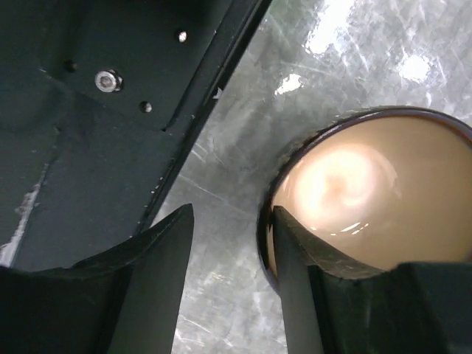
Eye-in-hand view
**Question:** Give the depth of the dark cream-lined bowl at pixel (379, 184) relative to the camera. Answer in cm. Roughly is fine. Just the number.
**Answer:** 17

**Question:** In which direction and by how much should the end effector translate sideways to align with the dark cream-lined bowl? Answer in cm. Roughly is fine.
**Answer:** right by 9

